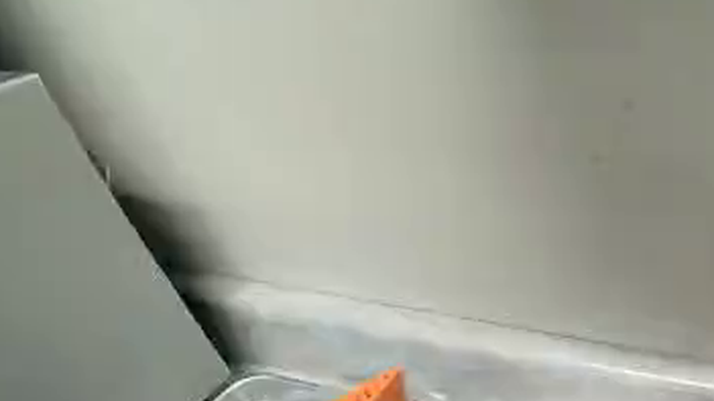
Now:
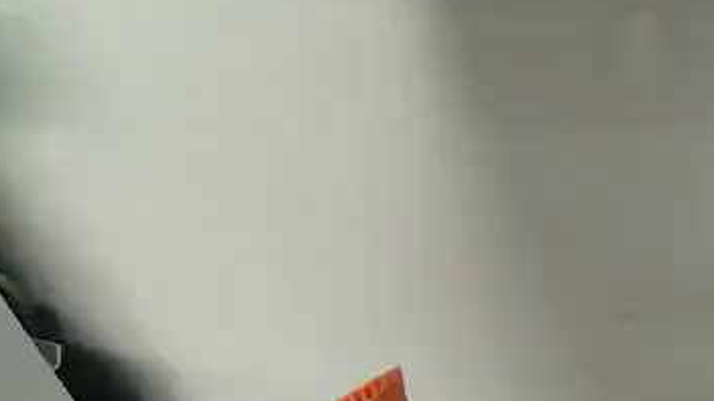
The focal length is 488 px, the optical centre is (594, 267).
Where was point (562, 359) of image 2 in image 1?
[566, 161]
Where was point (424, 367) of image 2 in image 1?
[441, 182]
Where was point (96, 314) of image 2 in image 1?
[135, 157]
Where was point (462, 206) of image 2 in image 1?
[473, 2]
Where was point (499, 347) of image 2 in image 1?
[509, 153]
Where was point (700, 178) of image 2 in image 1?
out of view
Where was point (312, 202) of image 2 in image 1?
[334, 11]
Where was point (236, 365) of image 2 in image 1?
[270, 198]
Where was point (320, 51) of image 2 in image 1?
out of view
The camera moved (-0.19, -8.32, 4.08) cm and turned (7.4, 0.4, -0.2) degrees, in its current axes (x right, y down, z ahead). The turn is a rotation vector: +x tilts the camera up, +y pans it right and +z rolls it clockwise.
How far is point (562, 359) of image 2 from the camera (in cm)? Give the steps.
Same point in image 1: (566, 161)
Lens distortion: small
Without the rotation = (566, 161) rotated by (-7.4, -0.4, 0.2) degrees = (563, 225)
Parallax in y = 225 − 359 = -134 px
Pixels from centre = 225 − 267 = -42 px
Depth = (focal length × move down − pixels from centre × move ahead) / parallax = (488 × (-8.32) − (-42) × 4.08) / (-134) = (-4060.16 − (-171.36)) / (-134) = -3888.8 / (-134) = 29.0 cm
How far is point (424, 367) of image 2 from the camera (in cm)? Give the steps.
Same point in image 1: (441, 182)
Lens distortion: small
Without the rotation = (441, 182) rotated by (-7.4, -0.4, 0.2) degrees = (440, 245)
Parallax in y = 245 − 367 = -122 px
Pixels from centre = 245 − 267 = -22 px
Depth = (focal length × move down − pixels from centre × move ahead) / parallax = (488 × (-8.32) − (-22) × 4.08) / (-122) = (-4060.16 − (-89.76)) / (-122) = -3970.4 / (-122) = 32.5 cm
